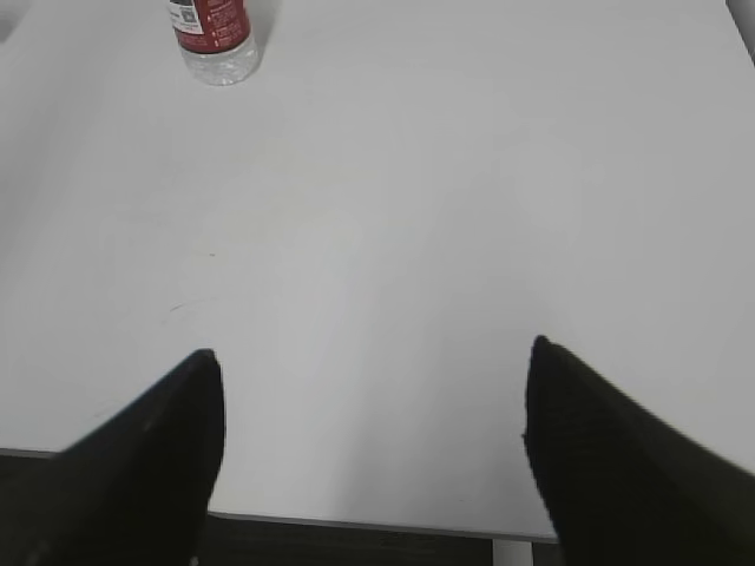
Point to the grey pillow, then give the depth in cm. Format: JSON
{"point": null, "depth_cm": null}
